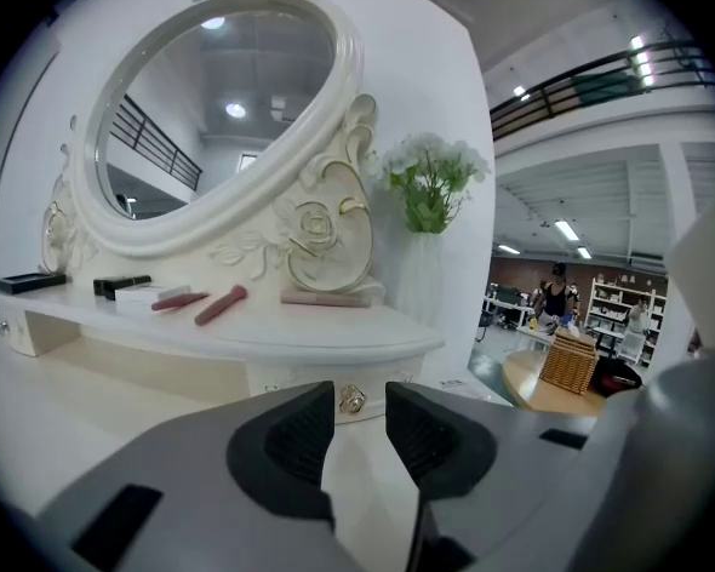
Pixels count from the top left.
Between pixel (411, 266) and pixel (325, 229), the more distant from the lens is pixel (411, 266).
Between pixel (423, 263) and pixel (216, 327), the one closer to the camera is pixel (216, 327).
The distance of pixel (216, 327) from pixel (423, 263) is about 26.1 cm.
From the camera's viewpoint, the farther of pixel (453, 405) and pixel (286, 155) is pixel (286, 155).
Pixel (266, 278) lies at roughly 22.0 cm from the camera.
